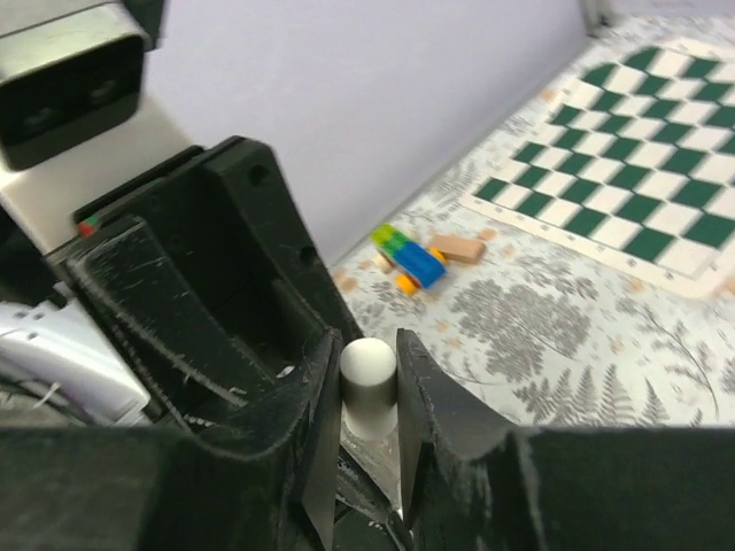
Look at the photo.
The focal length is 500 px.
**Question:** hey which is further back, the white cap near (368, 373) or the surface at (498, 106)
**Answer:** surface at (498, 106)

**Question:** depth from camera for the surface at (423, 387)
(in centimeters) A rough figure will do. Just the number.
**Answer:** 10

**Question:** What's the depth to the surface at (200, 101) in centimeters? A rough figure will do. Just the number.
**Answer:** 63

**Question:** ok so the surface at (566, 373) and the surface at (247, 381), which one is further away from the camera in this shot
**Answer:** surface at (566, 373)

**Question:** How far away from the viewer does the surface at (647, 341) sit in centimeters? A rough figure will do. Just the number.
**Answer:** 42

